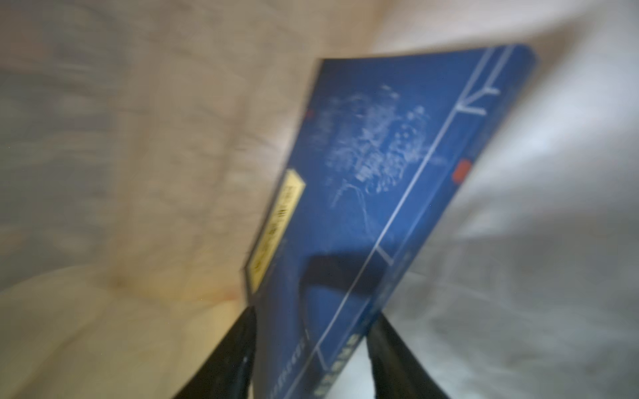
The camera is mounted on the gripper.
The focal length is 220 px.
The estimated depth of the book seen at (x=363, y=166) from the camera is 10.1 cm.
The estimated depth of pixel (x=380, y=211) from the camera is 8.6 cm.
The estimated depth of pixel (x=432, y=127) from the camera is 7.5 cm.
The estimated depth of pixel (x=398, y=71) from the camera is 9.6 cm.
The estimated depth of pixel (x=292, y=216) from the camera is 14.7 cm.
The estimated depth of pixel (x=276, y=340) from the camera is 12.6 cm.
